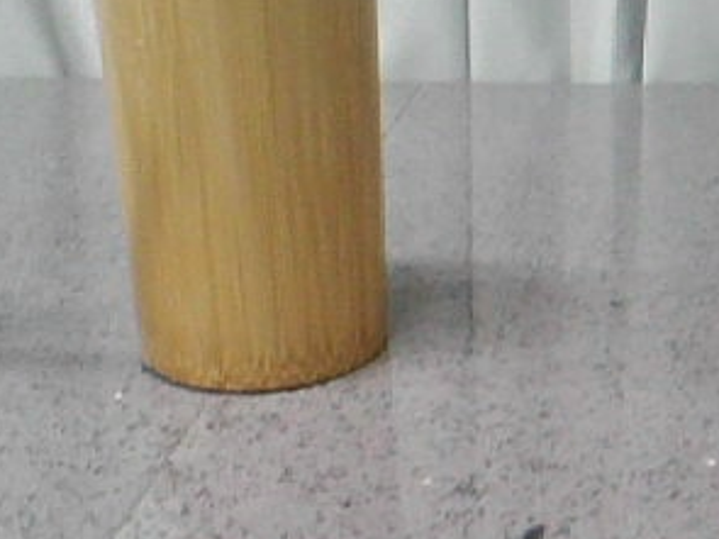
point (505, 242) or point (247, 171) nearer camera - Point (247, 171)
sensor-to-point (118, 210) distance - 55.4cm
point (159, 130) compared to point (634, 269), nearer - Point (159, 130)
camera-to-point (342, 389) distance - 37.0cm
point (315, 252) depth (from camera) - 36.0cm
